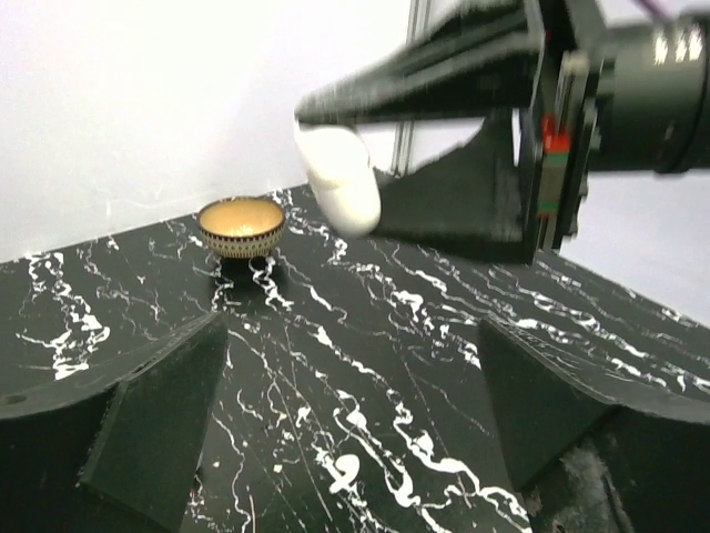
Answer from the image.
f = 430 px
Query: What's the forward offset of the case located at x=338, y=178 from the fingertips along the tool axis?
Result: 3.9 cm
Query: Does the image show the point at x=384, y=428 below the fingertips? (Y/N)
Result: Y
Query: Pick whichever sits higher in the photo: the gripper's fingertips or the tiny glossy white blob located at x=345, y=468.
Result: the gripper's fingertips
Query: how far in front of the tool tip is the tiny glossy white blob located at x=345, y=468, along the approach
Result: 2.1 cm
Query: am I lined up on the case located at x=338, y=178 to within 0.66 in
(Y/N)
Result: N
